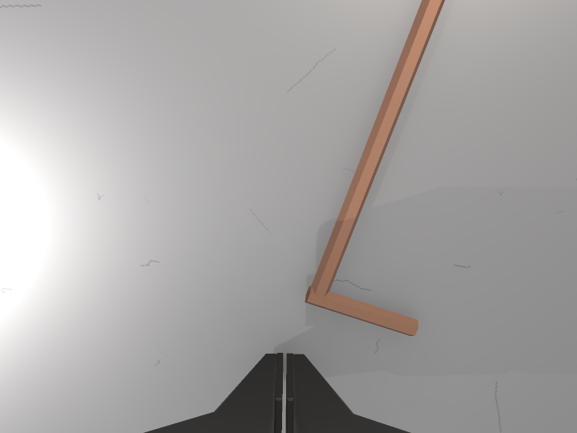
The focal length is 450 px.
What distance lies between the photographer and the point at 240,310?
0.371 ft

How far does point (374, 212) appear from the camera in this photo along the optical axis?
4.27 inches

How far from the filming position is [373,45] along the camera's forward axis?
100mm

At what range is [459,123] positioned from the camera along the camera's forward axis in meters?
0.10

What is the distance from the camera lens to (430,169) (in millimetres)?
107

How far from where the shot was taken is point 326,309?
0.11 meters

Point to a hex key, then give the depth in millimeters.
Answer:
(366,179), 102 millimeters

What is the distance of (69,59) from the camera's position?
98 mm
